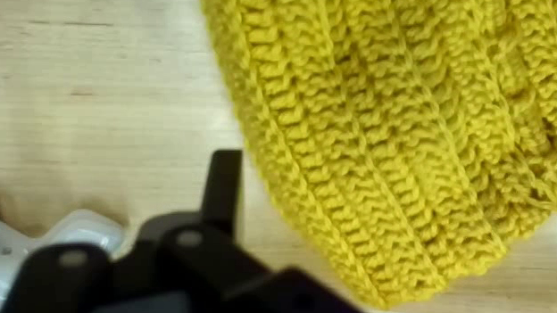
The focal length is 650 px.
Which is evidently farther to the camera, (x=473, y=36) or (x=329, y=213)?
(x=329, y=213)

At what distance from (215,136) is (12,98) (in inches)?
3.38

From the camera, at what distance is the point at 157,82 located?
0.273m

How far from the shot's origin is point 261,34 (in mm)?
223

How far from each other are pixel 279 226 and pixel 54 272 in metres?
0.202

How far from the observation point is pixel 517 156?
255mm

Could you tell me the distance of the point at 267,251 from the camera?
31.2 centimetres

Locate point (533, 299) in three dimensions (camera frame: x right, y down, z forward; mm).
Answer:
(125, 70, 322)

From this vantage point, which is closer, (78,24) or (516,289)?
(78,24)

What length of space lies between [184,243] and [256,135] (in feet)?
0.439

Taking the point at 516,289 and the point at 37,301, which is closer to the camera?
the point at 37,301

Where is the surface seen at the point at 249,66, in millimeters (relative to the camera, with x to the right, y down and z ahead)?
(-10, -32, 230)

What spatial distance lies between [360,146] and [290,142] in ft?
0.085

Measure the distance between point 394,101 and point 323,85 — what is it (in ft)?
0.085

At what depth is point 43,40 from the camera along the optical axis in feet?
0.877

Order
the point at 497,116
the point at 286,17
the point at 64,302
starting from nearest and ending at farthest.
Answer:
the point at 64,302 < the point at 286,17 < the point at 497,116

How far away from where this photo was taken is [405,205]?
254 millimetres

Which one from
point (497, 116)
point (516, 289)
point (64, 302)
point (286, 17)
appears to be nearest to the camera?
point (64, 302)

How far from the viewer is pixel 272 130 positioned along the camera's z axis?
23.9 cm

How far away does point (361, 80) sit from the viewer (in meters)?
0.233

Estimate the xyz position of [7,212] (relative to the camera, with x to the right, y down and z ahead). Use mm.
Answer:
(-121, 25, 303)

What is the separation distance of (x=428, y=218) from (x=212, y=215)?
0.484 feet

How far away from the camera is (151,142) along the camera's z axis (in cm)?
28.6
